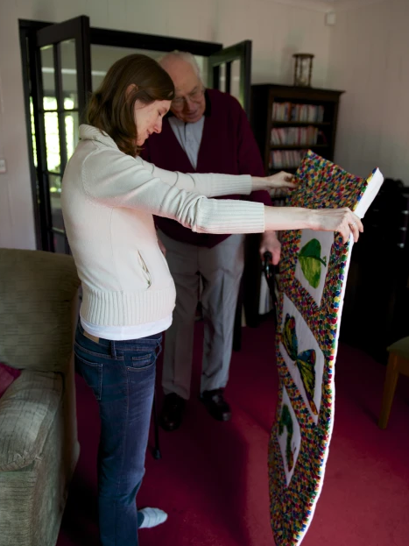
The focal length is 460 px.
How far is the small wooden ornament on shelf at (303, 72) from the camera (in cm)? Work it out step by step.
Edge pixels: (303, 52), (301, 86)
Actual size ≈ 27.1 cm
Size in pixels = √((303 − 301)² + (86 − 52)²) = 34 px
Distance from the camera = focal length × actual size / size in pixels = 460 × 27.1 / 34 = 366.6 cm
